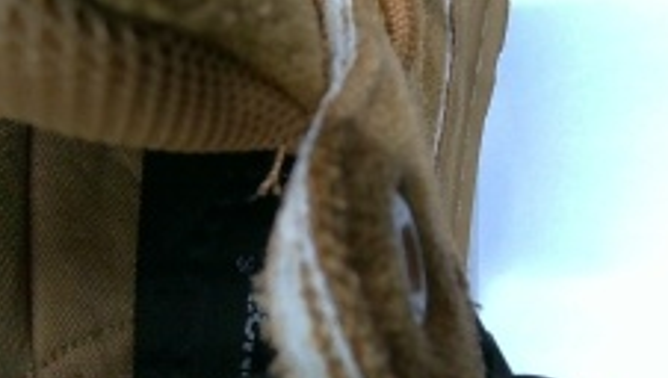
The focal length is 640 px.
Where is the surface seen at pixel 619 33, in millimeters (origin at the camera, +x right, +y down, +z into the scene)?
(151, -81, 354)

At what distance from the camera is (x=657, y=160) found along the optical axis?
0.347m

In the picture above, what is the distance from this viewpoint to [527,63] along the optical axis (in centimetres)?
36.2

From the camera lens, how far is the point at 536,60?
361 mm

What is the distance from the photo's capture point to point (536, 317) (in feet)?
1.162

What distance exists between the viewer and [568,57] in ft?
1.176

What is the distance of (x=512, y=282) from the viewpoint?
35.8cm

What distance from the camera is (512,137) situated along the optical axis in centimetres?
36.2

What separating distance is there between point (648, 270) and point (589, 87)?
103mm

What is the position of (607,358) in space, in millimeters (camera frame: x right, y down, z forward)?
(149, 93, 347)

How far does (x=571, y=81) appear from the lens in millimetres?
357

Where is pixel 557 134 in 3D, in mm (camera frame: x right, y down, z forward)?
(121, -29, 357)

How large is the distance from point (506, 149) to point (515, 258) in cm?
6.1

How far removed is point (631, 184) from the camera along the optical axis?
0.349m

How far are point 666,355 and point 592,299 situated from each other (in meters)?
0.048
